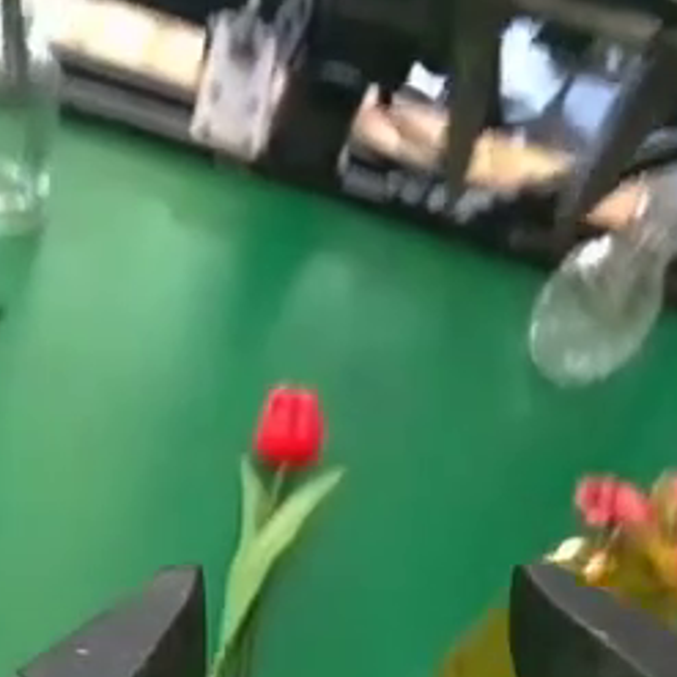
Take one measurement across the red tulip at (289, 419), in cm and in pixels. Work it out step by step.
Actual size ≈ 4.3 cm
Opposite edges: (289, 387), (289, 467)
Size in pixels = 467 − 387 = 80 px
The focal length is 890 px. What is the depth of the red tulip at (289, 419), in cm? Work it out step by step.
Depth = focal length × actual size / size in pixels = 890 × 4.3 / 80 = 47.8 cm
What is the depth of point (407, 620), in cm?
44.5
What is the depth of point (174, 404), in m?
0.485
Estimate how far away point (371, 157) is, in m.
0.666
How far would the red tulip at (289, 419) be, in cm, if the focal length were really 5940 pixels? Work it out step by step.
Depth = focal length × actual size / size in pixels = 5940 × 4.3 / 80 = 319.3 cm
